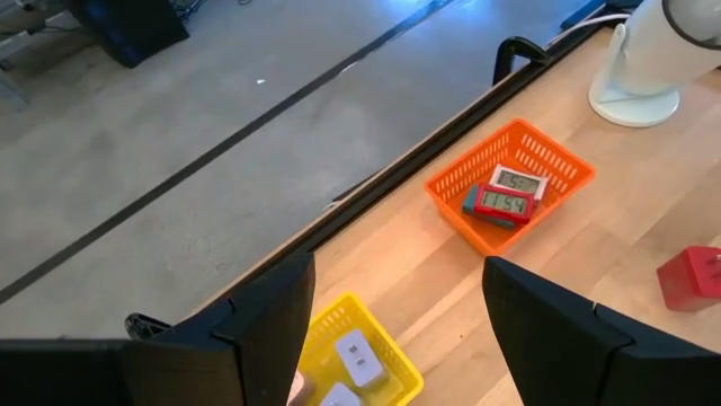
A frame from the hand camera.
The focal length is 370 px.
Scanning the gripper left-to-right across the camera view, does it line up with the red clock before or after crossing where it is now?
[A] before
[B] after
B
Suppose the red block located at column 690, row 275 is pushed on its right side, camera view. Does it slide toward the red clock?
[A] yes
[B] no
A
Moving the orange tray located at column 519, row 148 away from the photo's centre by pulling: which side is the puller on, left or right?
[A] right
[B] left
A
